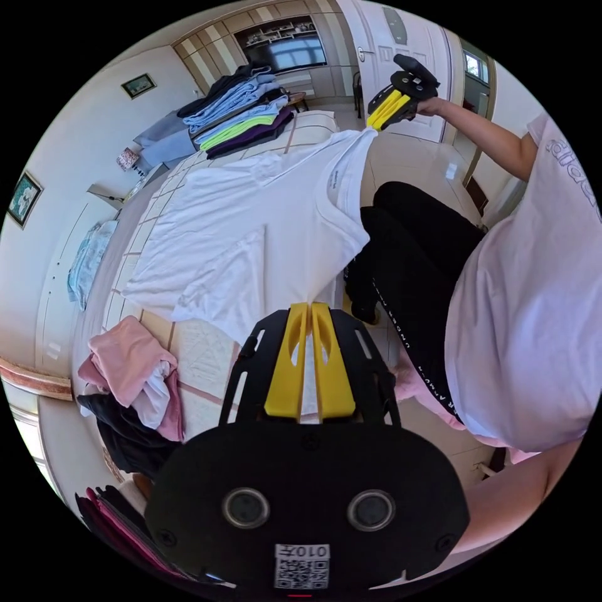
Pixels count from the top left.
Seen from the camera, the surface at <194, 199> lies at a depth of 17.0 inches.
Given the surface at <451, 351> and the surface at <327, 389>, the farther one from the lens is the surface at <451, 351>.
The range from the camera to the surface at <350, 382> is 2.8 inches.
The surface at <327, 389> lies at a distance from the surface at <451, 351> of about 10.3 inches.
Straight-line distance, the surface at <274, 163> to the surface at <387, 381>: 20.5 inches.
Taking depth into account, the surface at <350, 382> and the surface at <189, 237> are 18.7 inches apart.
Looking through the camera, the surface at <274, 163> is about 14.5 inches away.
